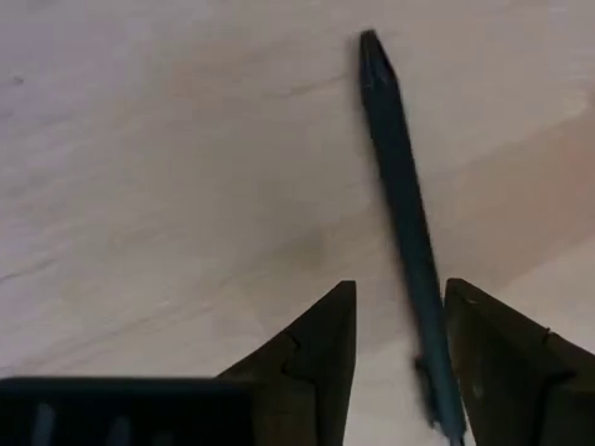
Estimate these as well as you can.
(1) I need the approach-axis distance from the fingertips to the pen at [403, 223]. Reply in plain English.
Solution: Only counting the approach direction, the pen at [403, 223] is forward of the fingertip plane by 1.7 centimeters.
